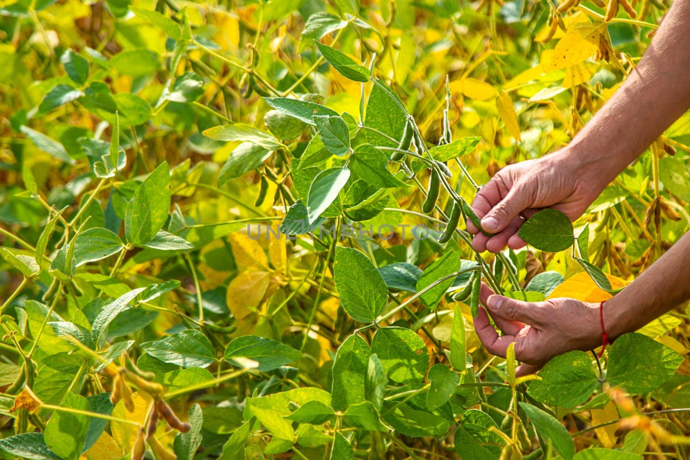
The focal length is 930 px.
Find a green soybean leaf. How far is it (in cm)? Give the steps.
Position in the image: (148, 207)
Opposite edges: (134, 244), (166, 162)
Size in pixels = √((166 - 134)² + (244 - 162)²) = 88 px
Real size ≈ 10.3 cm
Distance = focal length × real size / size in pixels = 930 × 10.3 / 88 = 108.9 cm
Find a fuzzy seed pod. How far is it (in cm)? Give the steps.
Position in the image: (432, 192)
Opposite edges: (427, 213), (435, 170)
Size in pixels = √((435 - 427)² + (213 - 170)²) = 44 px
Real size ≈ 4.6 cm
Distance = focal length × real size / size in pixels = 930 × 4.6 / 44 = 97.2 cm
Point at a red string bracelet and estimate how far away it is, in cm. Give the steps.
Position in the image: (603, 330)
Opposite edges: (602, 301), (603, 355)
Size in pixels = √((603 - 602)² + (355 - 301)²) = 54 px
Real size ≈ 5.9 cm
Distance = focal length × real size / size in pixels = 930 × 5.9 / 54 = 101.6 cm
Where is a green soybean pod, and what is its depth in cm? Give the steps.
Position in the image: (475, 294)
Opposite edges: (473, 317), (478, 270)
Size in pixels = √((478 - 473)² + (317 - 270)²) = 47 px
Real size ≈ 5.1 cm
Distance = focal length × real size / size in pixels = 930 × 5.1 / 47 = 100.9 cm
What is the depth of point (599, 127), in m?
1.097
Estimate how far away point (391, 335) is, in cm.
102.2
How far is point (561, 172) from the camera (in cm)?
108.7
